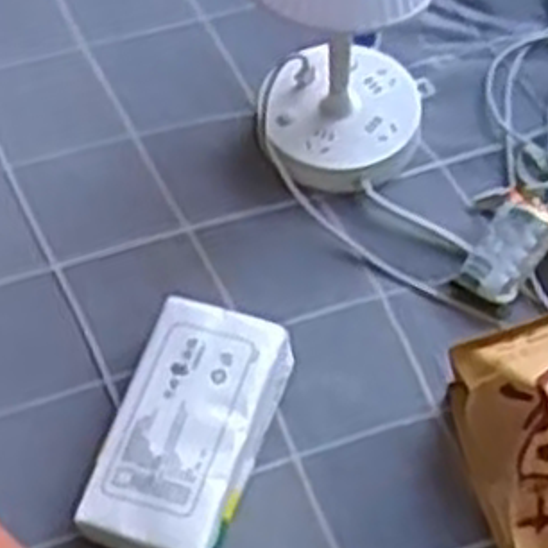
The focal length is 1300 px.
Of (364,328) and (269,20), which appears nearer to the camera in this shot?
(364,328)

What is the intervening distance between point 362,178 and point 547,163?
0.483 ft

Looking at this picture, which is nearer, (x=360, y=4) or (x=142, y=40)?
(x=360, y=4)

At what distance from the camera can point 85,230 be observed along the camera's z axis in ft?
3.344

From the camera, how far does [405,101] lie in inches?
41.60

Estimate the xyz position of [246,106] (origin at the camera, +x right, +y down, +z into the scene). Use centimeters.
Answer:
(-2.3, -14.1, 108.8)

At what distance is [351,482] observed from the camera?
917mm

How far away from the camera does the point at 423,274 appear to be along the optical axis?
1.001 metres

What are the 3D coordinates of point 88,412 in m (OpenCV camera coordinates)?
(-0.135, 0.100, 0.952)

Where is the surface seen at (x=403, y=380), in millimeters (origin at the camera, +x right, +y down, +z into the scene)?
(95, 78, 959)

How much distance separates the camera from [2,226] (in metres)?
1.019

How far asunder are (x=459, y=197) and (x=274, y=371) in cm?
22.9

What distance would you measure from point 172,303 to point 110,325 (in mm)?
66

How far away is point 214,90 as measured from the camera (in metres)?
1.091

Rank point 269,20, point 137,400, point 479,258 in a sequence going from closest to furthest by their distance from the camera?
point 137,400
point 479,258
point 269,20

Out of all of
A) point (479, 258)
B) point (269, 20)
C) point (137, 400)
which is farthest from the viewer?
point (269, 20)

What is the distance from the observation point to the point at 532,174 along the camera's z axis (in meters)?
1.025

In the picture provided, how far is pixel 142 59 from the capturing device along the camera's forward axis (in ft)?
3.644

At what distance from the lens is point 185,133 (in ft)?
3.532

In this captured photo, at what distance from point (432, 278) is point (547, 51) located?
246 mm

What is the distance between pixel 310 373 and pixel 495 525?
17.3 centimetres

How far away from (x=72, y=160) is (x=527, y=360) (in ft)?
1.345
